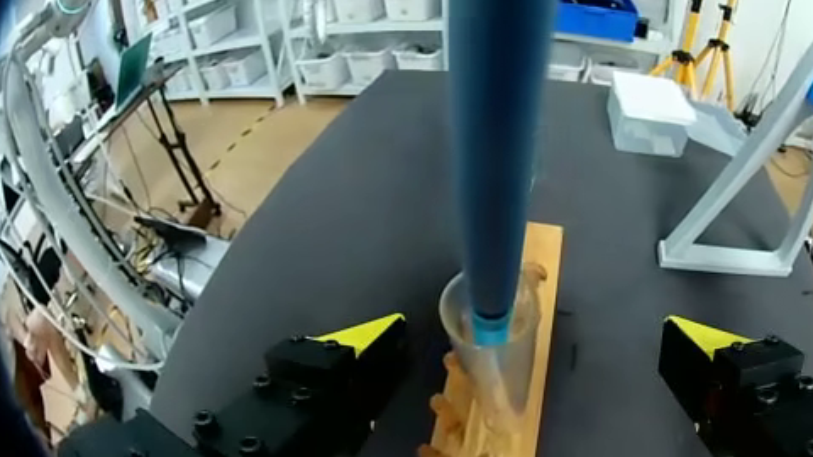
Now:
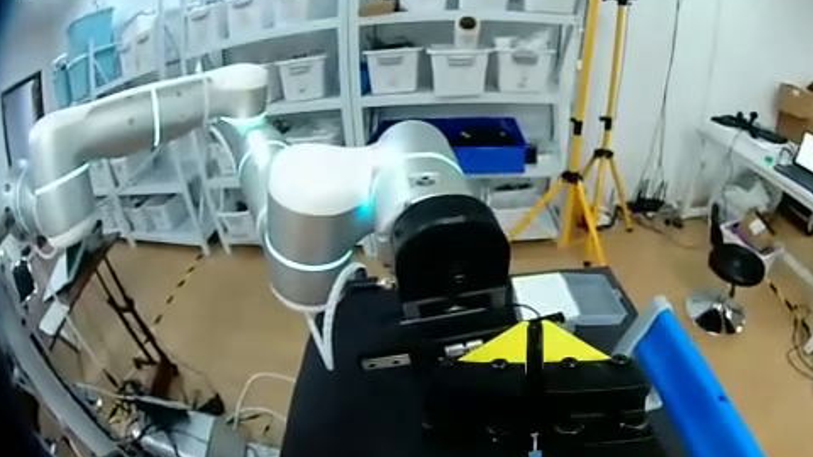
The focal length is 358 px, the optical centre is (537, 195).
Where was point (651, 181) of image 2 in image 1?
[760, 97]
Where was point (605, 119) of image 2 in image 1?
[725, 8]
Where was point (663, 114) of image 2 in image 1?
[783, 27]
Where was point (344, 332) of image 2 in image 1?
[382, 110]
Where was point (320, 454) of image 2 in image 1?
[283, 236]
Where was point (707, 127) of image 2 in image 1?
out of view
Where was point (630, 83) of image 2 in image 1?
out of view
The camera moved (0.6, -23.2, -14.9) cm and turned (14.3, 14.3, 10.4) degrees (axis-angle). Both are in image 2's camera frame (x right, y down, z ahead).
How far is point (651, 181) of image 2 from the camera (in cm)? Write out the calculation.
Match in image 1: (760, 97)
Lens distortion: too large to triangulate
Depth by eye ~ 274.5 cm
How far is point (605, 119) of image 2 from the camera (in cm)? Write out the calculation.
Match in image 1: (725, 8)
Lens distortion: too large to triangulate
Depth by eye ~ 199.3 cm
